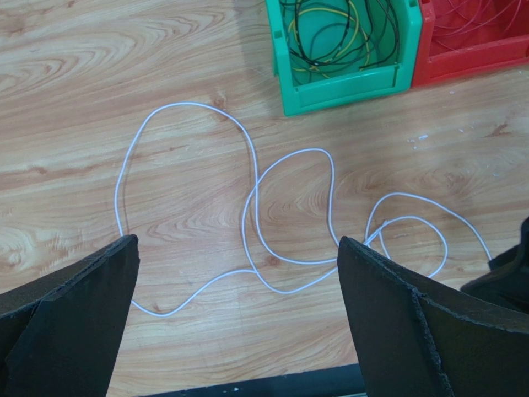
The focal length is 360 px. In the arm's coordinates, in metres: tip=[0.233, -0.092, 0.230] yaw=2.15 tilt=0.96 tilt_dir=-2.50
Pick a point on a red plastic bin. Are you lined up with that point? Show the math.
Red plastic bin: at (507, 47)
Spot straight below the gripper: (258, 238)
Offset right in the picture ≈ 0.225 m
Offset up in the picture ≈ 0.173 m
Picture right, in the arm's axes = (cos(yaw), sin(yaw)) = (cos(2.15), sin(2.15)) = (-0.547, 0.837)
Picture up, in the arm's axes = (-sin(yaw), cos(yaw)) = (-0.837, -0.547)
Move = offset right × picture right + offset up × picture up = 0.225 × (-0.547, 0.837) + 0.173 × (-0.837, -0.547) = (-0.268, 0.094) m
New position = tip + move = (0.233, -0.092) + (-0.268, 0.094) = (-0.035, 0.002) m
Length of the move = √((-0.268)² + 0.094²) = 0.284 m
Lined up (within 0.02 m)? 0.284 ≥ 0.02, so no
